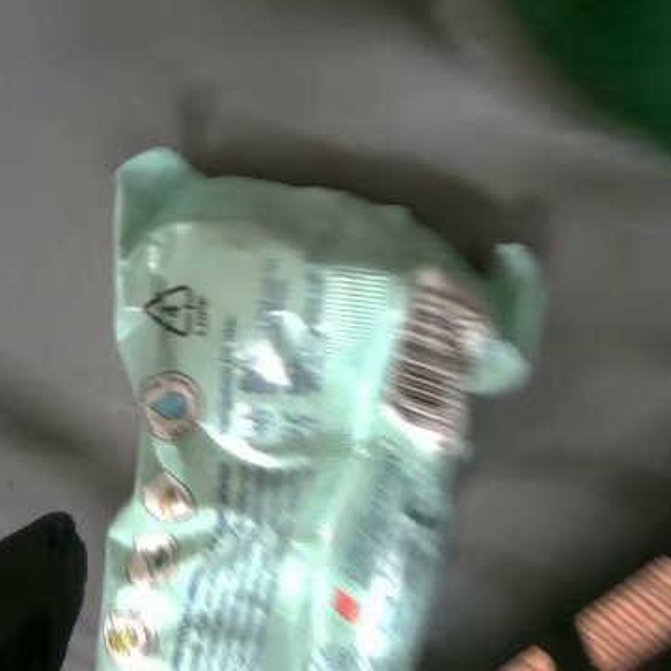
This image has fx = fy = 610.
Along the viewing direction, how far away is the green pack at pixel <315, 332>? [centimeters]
Looks like 10.1 cm.
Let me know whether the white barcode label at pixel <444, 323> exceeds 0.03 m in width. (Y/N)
N
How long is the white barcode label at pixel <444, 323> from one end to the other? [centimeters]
2.7 cm end to end.
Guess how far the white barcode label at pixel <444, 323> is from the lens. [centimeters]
10.1 cm or so.
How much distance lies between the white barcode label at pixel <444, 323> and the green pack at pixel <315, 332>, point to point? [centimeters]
Around 2.1 cm.
